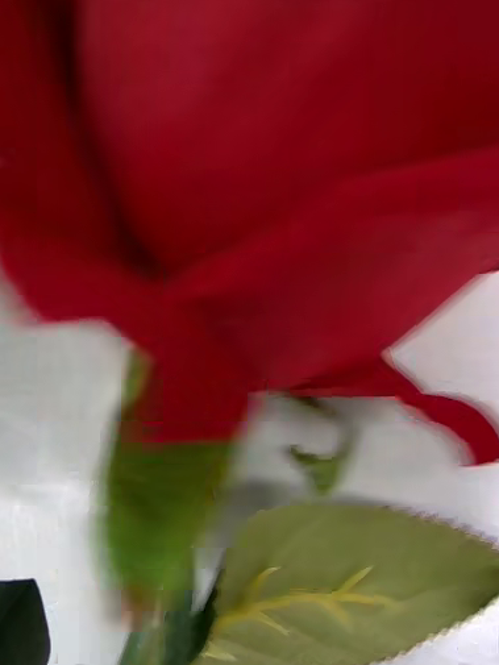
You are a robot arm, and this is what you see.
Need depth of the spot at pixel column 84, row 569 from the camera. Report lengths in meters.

0.123 meters

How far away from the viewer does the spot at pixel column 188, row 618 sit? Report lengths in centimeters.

10.3 centimeters

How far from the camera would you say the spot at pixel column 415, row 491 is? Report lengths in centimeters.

10.8 centimeters

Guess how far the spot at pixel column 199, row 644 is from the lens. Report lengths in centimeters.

10.5 centimeters

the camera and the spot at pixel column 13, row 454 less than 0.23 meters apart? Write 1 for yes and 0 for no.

1

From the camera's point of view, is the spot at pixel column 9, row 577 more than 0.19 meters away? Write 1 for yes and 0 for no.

0

